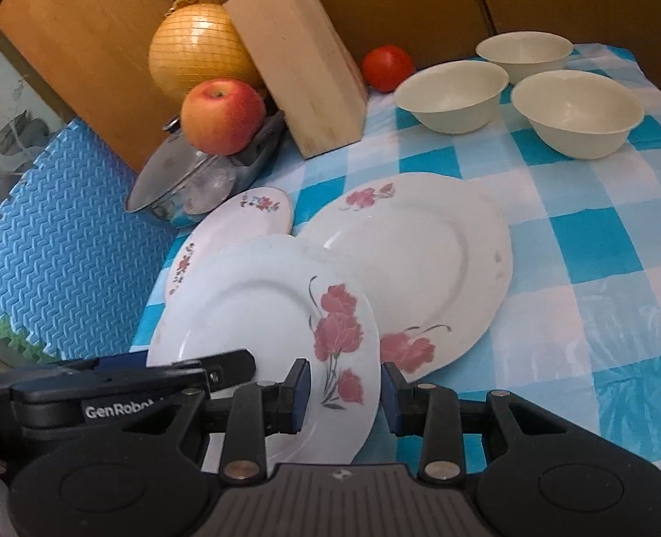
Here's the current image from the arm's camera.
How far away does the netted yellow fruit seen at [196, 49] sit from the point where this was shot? Seen from the camera, the netted yellow fruit seen at [196, 49] lies at a depth of 30.4 cm.
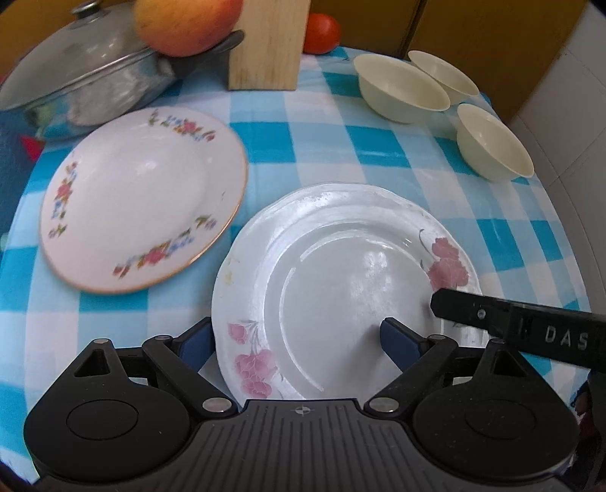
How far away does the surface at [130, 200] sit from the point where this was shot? Seen from the camera, the surface at [130, 200] lies at a depth of 18.0 cm.
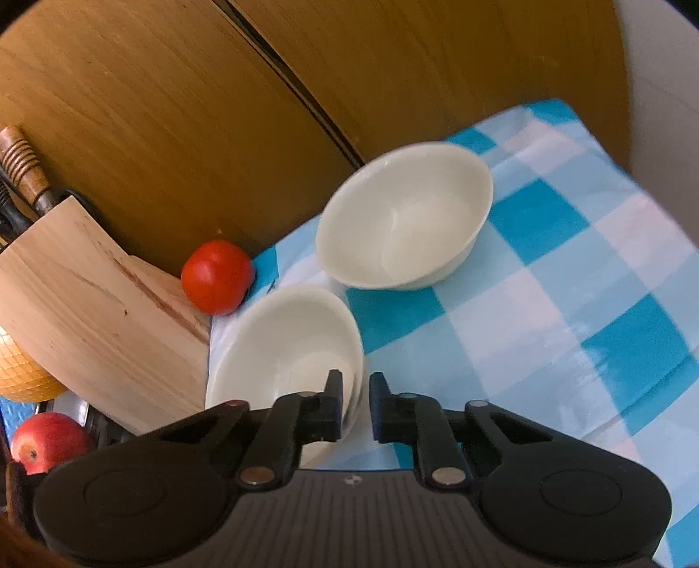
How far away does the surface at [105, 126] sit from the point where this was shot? Seen from the camera, the surface at [105, 126] lies at a depth of 17.9 cm.
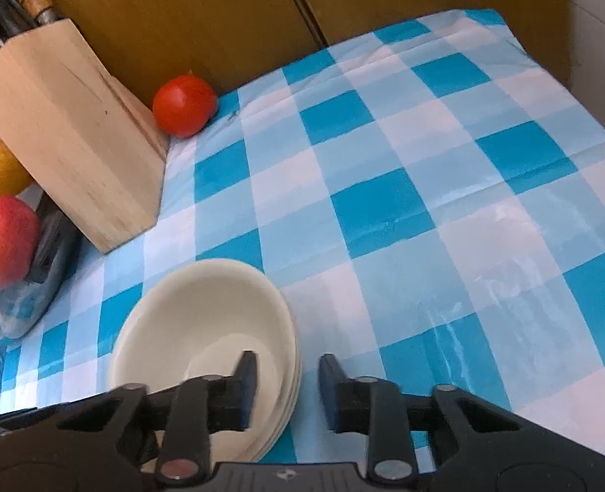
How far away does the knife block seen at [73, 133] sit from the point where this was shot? Seen from the camera, the knife block seen at [73, 133] lies at a depth of 23.9 cm.
